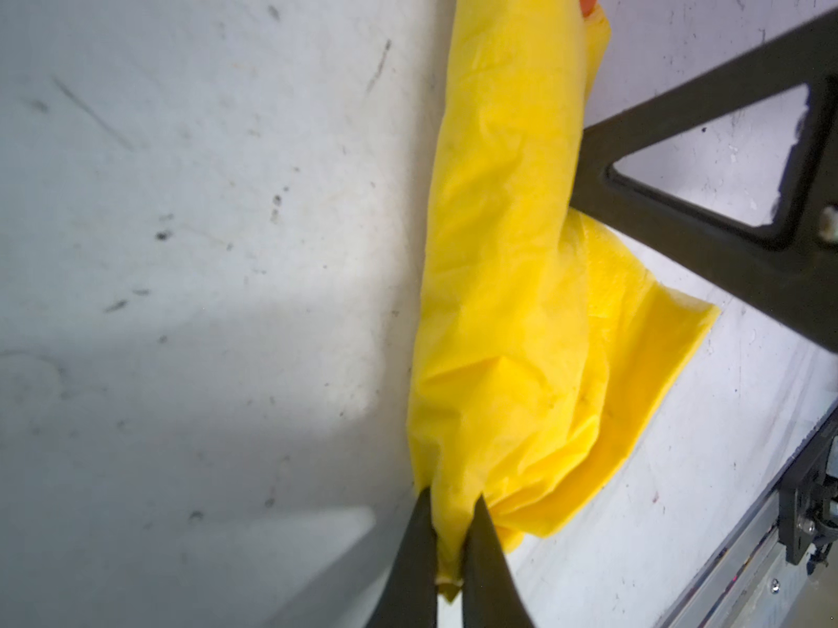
In the wrist camera frame, the gripper points at the napkin at <502, 272> by going up.
The side offset from the fingertips to the napkin at <502, 272> works out to 0.5 inches to the right.
Along the camera's viewing axis, the napkin at <502, 272> is 3.0 inches out.
